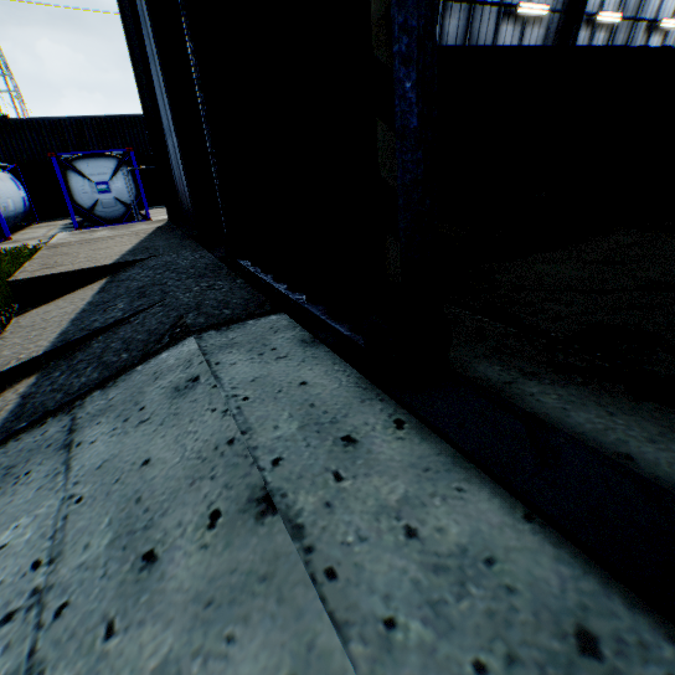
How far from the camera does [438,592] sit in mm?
1353

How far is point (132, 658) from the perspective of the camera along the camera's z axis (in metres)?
1.47

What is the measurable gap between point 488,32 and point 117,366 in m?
17.8

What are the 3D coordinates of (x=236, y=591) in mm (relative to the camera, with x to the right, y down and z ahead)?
(-371, 934, 1515)

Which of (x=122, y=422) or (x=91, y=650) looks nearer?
(x=91, y=650)

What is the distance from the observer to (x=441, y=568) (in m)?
1.43

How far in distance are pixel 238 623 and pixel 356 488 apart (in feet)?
2.14

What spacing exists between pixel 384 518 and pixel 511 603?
52 centimetres

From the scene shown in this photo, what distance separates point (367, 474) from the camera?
6.13 feet

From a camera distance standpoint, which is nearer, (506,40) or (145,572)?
(145,572)

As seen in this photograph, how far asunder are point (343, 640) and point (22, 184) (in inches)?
1050

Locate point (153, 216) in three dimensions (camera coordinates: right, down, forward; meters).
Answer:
(-9.13, -6.05, 19.73)

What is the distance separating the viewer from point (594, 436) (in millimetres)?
1942

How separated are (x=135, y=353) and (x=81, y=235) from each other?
31.5 feet

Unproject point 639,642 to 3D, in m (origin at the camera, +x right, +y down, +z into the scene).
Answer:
(0.88, 0.88, 1.16)

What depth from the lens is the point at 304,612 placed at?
4.47 ft

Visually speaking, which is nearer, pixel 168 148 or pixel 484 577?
pixel 484 577

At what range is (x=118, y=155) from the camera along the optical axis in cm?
1676

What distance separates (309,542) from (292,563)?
0.32ft

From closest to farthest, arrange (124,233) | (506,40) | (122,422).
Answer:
1. (122,422)
2. (124,233)
3. (506,40)

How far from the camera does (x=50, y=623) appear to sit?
1.72 metres

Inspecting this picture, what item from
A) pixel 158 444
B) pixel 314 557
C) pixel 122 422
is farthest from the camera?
pixel 122 422

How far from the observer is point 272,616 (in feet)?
4.57
